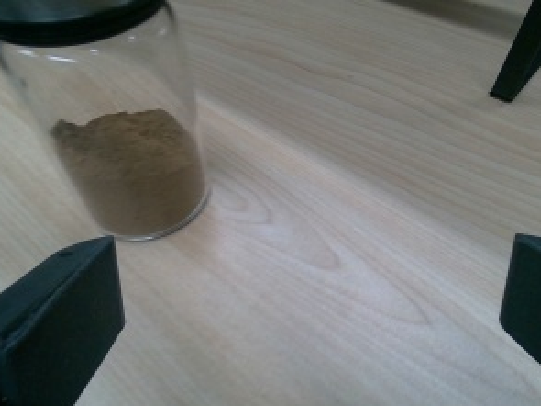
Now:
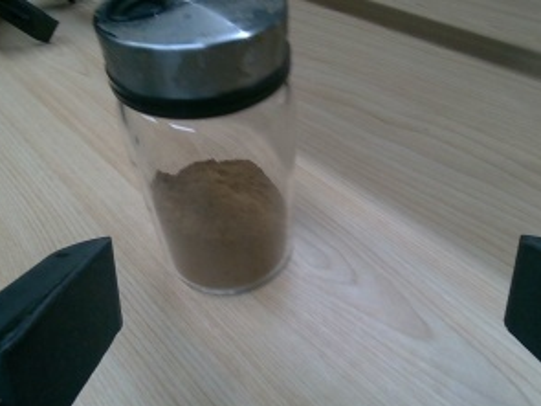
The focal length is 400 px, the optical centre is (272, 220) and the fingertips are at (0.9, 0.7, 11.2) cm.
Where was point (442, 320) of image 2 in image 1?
[352, 250]
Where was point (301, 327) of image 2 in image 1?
[215, 266]
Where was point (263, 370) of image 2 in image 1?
[175, 307]
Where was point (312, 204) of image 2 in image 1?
[233, 152]
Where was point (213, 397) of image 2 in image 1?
[128, 337]
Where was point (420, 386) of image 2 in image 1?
[326, 310]
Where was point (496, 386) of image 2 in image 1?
[396, 305]
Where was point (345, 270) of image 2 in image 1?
[261, 211]
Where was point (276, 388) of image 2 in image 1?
[187, 323]
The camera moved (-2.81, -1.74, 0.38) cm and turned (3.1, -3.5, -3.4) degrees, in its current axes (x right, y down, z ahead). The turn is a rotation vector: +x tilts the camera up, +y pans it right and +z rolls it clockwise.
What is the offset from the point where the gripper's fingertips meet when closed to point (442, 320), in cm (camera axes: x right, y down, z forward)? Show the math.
In image 1: (352, 250)
Lens distortion: small
With the camera's turn undone = (352, 250) rotated by (-3.1, 3.5, 3.4) degrees = (376, 278)
Shift in x = 376 − 442 = -66 px
Pixels from centre = 376 − 272 = 104 px
Depth = (focal length × move right − pixels from centre × move ahead) ÷ shift = (400 × (-2.81) − 104 × 0.38) ÷ (-66) = (-1124 − 39.52) ÷ (-66) = -1163.52 ÷ (-66) = 17.6 cm
Right of the camera = (x − centre x) × depth ÷ focal length = (442 − 272) × 17.6 ÷ 400 = 7.5 cm
Down from the camera = (y − centre y) × depth ÷ focal length = (320 − 220) × 17.6 ÷ 400 = 4.4 cm
From the fingertips = (right, down, depth) − fingertips = (7.5, 4.4, 17.6) − (0.9, 0.7, 11.2) = (6.6, 3.7, 6.4) cm
Between the fingers? no
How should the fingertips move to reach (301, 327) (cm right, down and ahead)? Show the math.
In image 1: (215, 266)
Lens distortion: small
With the camera's turn undone = (215, 266) rotated by (-3.1, 3.5, 3.4) degrees = (236, 285)
Shift in x = 236 − 301 = -65 px
Pixels from centre = 236 − 272 = -36 px
Depth = (focal length × move right − pixels from centre × move ahead) ÷ shift = (400 × (-2.81) − (-36) × 0.38) ÷ (-65) = (-1124 − (-13.68)) ÷ (-65) = -1110.32 ÷ (-65) = 17.1 cm
Right of the camera = (x − centre x) × depth ÷ focal length = (301 − 272) × 17.1 ÷ 400 = 1.2 cm
Down from the camera = (y − centre y) × depth ÷ focal length = (327 − 220) × 17.1 ÷ 400 = 4.6 cm
From the fingertips = (right, down, depth) − fingertips = (1.2, 4.6, 17.1) − (0.9, 0.7, 11.2) = (0.3, 3.9, 5.9) cm
Between the fingers? no
